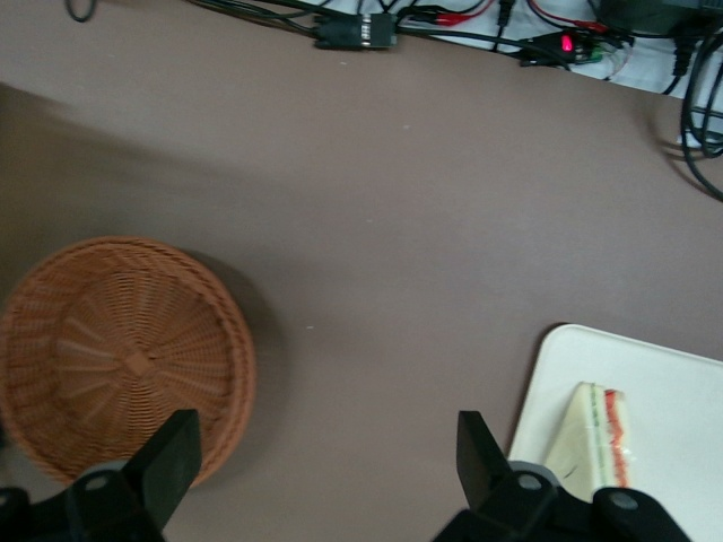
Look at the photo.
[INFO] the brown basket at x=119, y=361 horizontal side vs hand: left
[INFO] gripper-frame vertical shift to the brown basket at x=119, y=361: down by 4.1 inches
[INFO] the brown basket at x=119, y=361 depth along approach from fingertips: 13.3 inches
